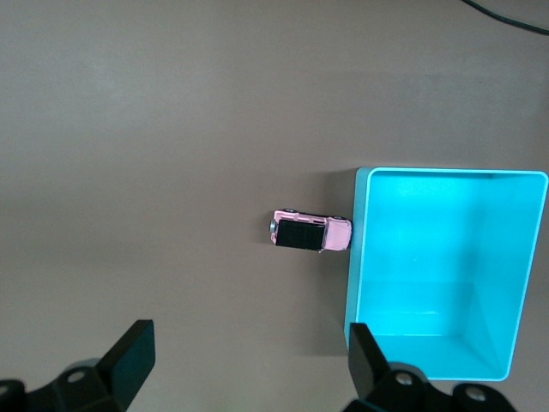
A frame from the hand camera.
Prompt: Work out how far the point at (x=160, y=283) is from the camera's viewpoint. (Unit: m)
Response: Roughly 0.57 meters

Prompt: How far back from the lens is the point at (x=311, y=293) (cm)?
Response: Roughly 58 centimeters

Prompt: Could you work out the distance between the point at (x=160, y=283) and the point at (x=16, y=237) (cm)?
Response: Roughly 25 centimeters

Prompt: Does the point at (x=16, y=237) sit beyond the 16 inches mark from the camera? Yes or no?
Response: Yes

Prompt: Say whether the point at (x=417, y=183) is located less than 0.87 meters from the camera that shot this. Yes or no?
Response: Yes

